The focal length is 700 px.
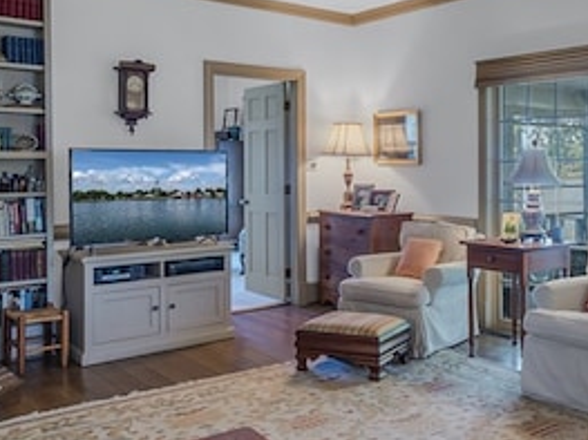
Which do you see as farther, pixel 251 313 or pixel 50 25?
pixel 251 313

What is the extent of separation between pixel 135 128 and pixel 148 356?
1.67m

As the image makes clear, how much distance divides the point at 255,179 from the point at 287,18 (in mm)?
1563

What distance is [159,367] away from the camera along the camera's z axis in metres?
4.67

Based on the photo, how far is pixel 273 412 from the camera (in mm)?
3712

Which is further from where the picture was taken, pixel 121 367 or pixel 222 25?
pixel 222 25

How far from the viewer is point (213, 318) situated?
526cm

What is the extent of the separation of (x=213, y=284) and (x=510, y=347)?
7.07ft

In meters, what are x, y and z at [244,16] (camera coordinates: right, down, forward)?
(-0.36, -1.67, 5.93)

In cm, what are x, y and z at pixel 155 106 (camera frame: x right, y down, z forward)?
(-97, -85, 556)

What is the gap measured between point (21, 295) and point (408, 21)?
3.53m

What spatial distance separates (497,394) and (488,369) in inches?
18.5

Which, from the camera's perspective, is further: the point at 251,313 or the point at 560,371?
the point at 251,313

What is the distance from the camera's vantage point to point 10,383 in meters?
4.40

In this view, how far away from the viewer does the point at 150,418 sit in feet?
12.3

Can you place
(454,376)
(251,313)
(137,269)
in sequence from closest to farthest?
(454,376) → (137,269) → (251,313)

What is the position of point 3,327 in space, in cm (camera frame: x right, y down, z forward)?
(-175, 67, 494)

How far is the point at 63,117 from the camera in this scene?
522 centimetres

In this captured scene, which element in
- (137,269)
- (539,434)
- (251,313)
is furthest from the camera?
(251,313)

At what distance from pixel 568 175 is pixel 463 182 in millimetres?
920

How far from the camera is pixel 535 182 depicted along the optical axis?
13.9 ft

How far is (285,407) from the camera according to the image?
3.76 m

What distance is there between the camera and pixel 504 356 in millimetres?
4475
